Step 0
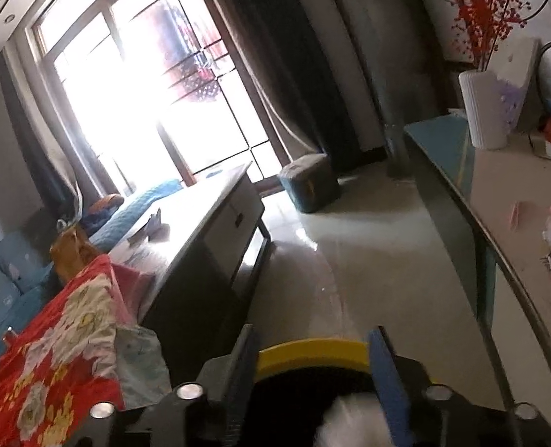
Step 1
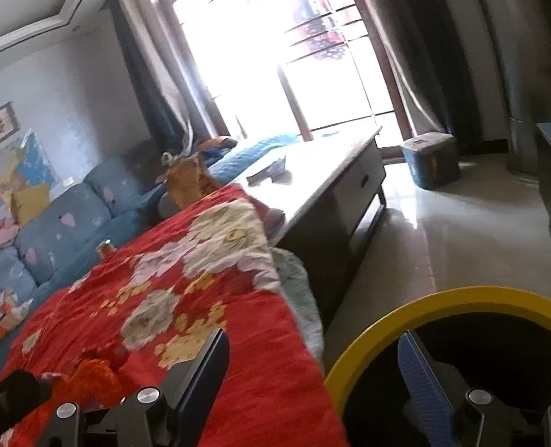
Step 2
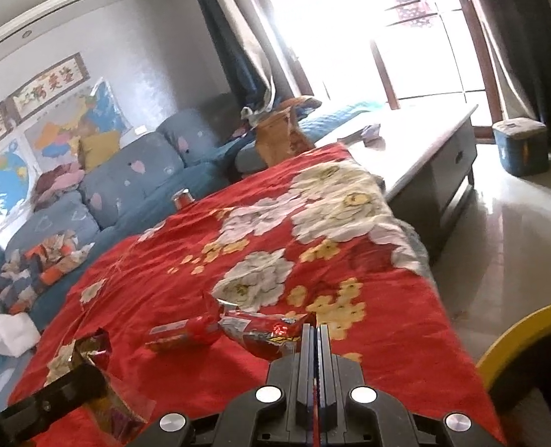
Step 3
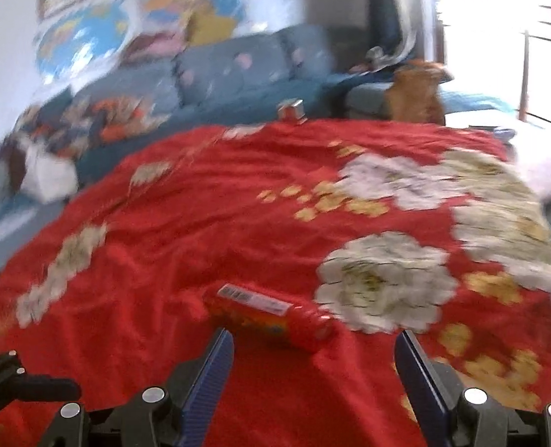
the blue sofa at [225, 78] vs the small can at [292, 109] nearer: small can
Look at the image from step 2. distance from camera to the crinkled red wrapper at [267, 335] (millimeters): 140
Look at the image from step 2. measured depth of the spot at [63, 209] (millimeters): 2108
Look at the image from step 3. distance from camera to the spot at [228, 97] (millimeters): 2163
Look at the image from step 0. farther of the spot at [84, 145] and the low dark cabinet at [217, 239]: spot at [84, 145]
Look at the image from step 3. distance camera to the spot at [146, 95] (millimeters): 2108
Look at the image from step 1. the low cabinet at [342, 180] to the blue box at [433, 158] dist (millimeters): 690
